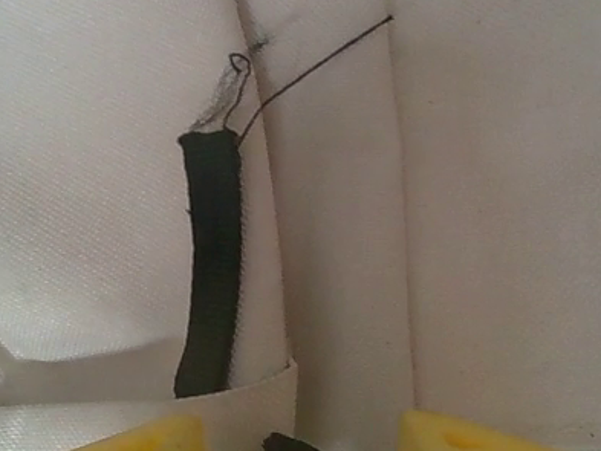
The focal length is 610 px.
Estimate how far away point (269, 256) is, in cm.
11.4
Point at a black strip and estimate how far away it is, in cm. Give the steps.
Location: (207, 262)
Endpoints: (207, 394), (212, 132)
Size in pixels = √((212 − 207)² + (394 − 132)²) = 262 px
True size ≈ 4.8 cm
Depth = focal length × true size / size in pixels = 610 × 4.8 / 262 = 11.2 cm
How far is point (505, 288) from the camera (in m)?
0.119
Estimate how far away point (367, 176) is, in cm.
12.0
